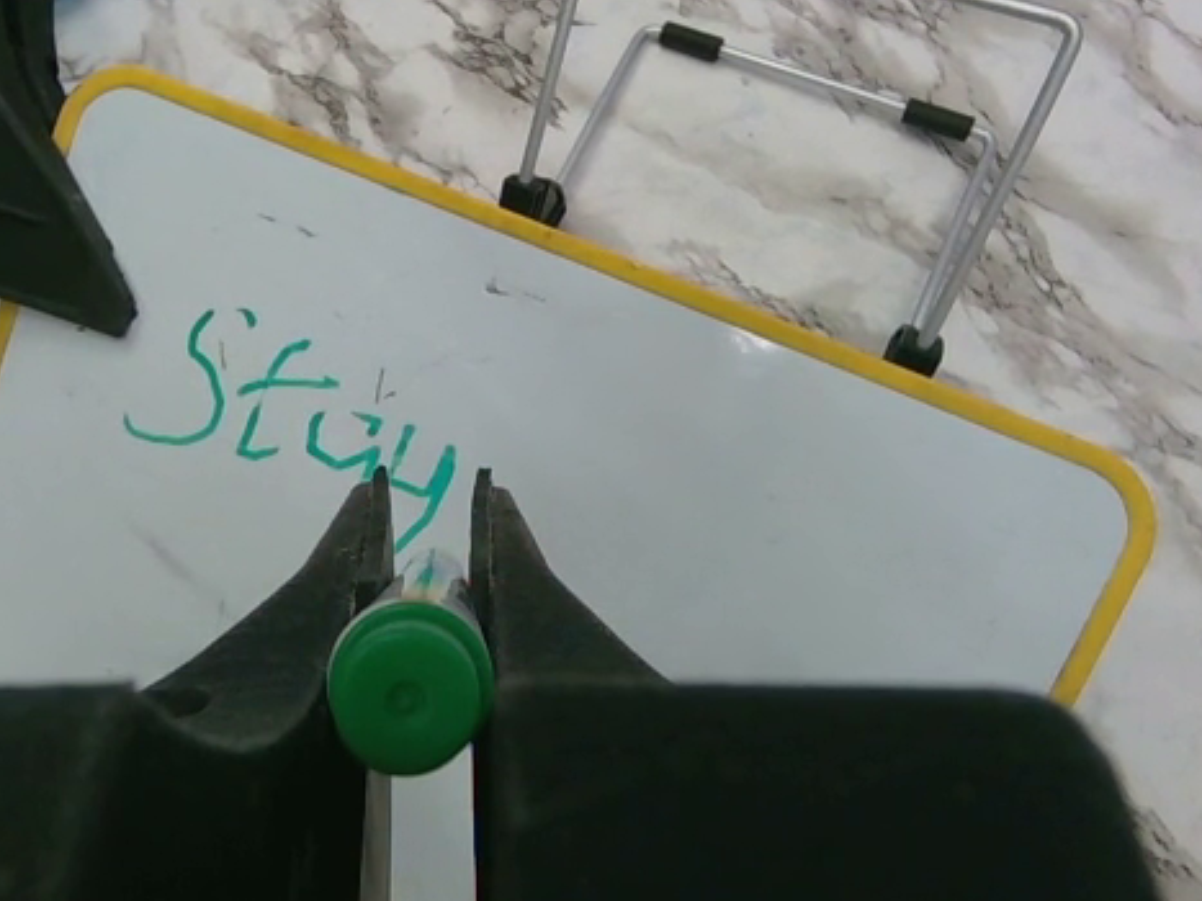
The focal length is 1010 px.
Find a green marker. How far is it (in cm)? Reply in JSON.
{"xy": [410, 686], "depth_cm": 6.9}
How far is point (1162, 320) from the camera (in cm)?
36.5
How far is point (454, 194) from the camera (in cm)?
26.4
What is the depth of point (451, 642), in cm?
6.9
